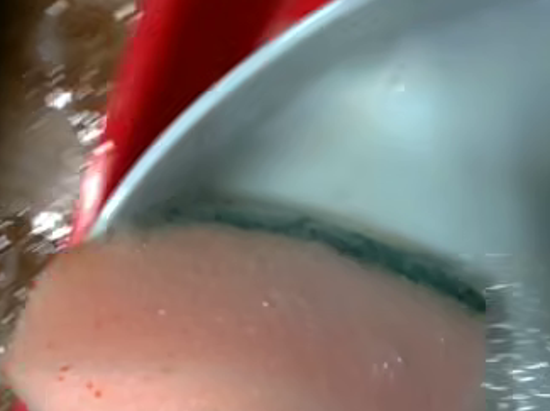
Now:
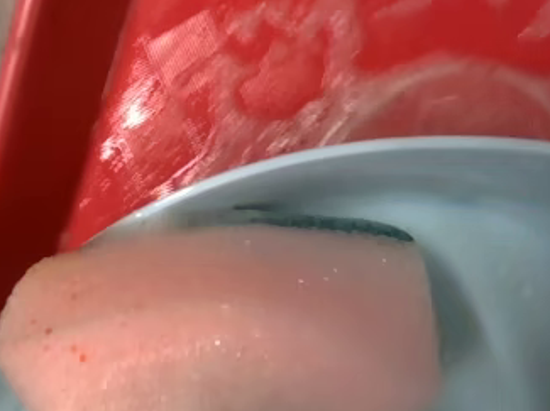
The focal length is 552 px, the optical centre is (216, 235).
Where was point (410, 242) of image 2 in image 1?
moved
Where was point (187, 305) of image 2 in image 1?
moved
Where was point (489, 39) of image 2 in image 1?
out of view
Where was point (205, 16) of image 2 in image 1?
out of view
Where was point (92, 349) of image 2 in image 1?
moved
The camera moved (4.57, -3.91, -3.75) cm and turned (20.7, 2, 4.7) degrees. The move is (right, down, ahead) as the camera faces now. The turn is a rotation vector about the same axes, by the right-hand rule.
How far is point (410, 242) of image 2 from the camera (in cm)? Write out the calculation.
In image 1: it moved, so can't triangulate
Depth ≈ 8.9 cm
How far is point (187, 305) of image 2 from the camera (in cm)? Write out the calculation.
In image 1: it moved, so can't triangulate
Depth ≈ 7.3 cm
